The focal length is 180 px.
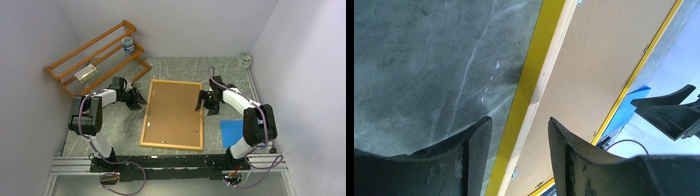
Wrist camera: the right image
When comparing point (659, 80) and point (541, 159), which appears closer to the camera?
point (541, 159)

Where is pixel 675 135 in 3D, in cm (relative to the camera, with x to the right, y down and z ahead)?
(27.3, 6.7, 31.8)

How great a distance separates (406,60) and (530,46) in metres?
0.089

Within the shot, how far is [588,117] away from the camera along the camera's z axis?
0.341 m

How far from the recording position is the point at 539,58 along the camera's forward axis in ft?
0.478

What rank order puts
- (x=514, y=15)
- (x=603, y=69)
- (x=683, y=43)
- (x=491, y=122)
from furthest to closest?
1. (x=683, y=43)
2. (x=603, y=69)
3. (x=491, y=122)
4. (x=514, y=15)

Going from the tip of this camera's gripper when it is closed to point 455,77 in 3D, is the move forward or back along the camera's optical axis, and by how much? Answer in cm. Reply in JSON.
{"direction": "back", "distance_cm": 3.2}

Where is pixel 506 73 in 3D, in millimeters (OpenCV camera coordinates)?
(-17, -21, 145)

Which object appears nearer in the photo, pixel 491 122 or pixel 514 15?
pixel 514 15

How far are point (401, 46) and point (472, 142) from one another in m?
0.061

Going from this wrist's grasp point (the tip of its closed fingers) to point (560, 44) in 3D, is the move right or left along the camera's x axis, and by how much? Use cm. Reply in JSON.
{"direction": "right", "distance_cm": 3.5}

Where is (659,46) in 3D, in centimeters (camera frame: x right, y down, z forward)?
(35.6, -14.0, 46.7)

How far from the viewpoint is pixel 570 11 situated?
0.443ft

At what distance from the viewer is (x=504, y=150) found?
0.637ft

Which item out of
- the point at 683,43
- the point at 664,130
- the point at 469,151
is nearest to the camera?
the point at 469,151

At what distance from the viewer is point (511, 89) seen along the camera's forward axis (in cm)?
16.0

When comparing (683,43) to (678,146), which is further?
(678,146)

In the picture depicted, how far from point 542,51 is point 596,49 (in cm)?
11.3

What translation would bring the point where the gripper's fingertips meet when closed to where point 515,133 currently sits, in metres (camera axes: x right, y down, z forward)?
(-0.005, 0.018, 0.032)

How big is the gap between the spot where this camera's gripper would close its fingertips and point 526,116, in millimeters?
22

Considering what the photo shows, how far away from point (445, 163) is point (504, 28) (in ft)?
0.310

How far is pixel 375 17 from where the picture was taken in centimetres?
7.6

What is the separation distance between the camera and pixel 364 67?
0.271 feet

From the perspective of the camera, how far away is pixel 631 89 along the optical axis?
0.506 m

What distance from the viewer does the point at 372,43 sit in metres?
0.080

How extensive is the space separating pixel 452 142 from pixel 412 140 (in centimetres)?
5.2

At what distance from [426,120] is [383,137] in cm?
2.5
